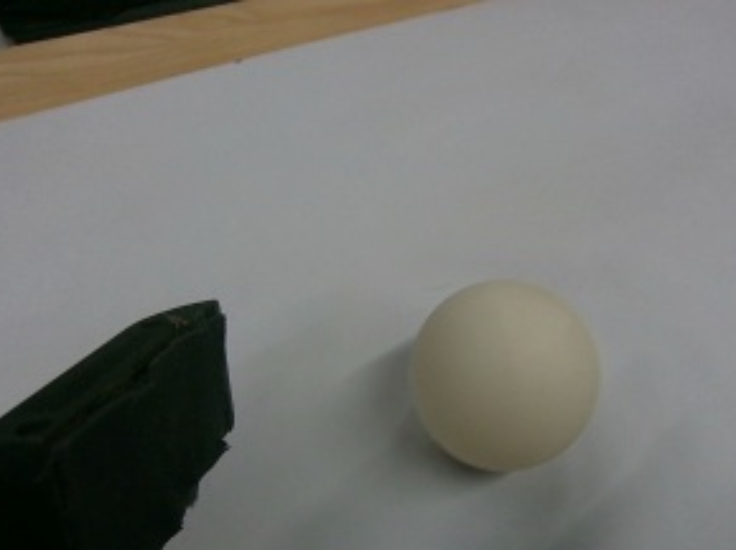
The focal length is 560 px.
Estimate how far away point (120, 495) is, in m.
0.064
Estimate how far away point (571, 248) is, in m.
0.175
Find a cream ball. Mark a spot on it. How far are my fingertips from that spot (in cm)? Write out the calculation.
Where the fingertips would meet: at (492, 343), depth: about 11.4 cm
Cream ball: at (505, 375), depth: about 10.2 cm
Ahead = object depth - fingertip depth = 10.2 - 11.4 = -1.2 cm
Right of the fingertips: about 0.1 cm
Down from the fingertips: about 0.5 cm
Straight-line distance = sqrt(ahead^2 + right^2 + down^2) = sqrt((-1.2)^2 + 0.1^2 + 0.5^2) = 1.3 cm
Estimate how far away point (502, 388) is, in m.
0.102
